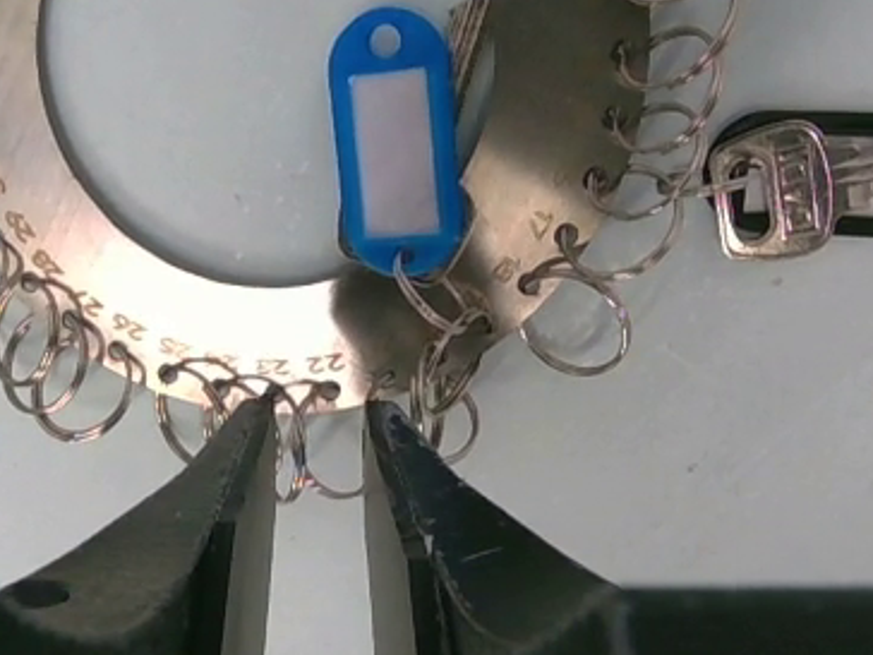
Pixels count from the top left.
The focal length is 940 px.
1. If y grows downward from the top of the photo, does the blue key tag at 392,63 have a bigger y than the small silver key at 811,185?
no
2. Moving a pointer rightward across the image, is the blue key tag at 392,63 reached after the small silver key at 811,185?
no
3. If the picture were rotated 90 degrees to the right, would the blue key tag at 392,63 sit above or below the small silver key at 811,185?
above
